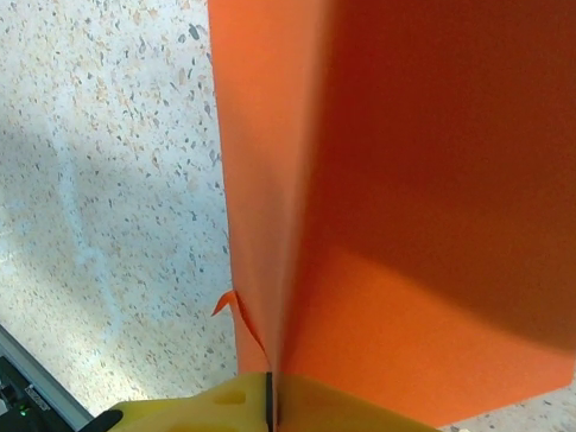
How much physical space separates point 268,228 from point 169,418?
2.66 inches

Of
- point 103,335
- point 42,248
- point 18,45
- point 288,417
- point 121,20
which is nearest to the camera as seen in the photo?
point 288,417

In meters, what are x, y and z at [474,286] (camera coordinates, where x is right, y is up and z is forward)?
(0.037, -0.014, 0.094)

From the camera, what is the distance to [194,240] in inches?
6.58

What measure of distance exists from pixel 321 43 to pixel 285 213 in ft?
0.14

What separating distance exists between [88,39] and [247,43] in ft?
0.28

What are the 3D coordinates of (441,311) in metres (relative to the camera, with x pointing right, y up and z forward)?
(0.032, -0.020, 0.100)

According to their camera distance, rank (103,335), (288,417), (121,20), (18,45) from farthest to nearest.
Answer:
(103,335)
(18,45)
(121,20)
(288,417)

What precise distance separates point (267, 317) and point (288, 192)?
0.04 metres

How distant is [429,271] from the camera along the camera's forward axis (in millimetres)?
97

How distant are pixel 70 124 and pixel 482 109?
0.18 metres

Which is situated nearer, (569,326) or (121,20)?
(569,326)

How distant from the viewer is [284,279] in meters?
0.12

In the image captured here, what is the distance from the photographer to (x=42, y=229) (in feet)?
0.88

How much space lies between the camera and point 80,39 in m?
0.17

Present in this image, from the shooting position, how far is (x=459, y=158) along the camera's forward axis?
86mm

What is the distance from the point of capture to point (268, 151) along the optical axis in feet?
0.39

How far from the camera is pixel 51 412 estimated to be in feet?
1.33

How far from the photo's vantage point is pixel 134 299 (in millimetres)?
216

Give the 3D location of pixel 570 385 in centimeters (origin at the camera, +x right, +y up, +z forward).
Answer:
(5.7, -3.4, 9.6)

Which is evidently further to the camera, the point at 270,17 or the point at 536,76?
the point at 270,17

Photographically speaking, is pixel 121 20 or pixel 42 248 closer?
pixel 121 20

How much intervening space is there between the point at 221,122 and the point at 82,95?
8.4 cm
